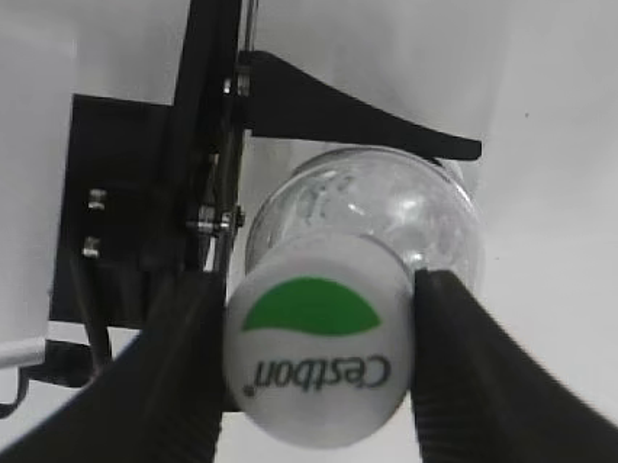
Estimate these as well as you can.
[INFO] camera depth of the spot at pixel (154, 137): 18 cm.
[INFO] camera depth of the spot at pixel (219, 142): 20 cm.
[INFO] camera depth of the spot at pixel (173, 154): 18 cm.
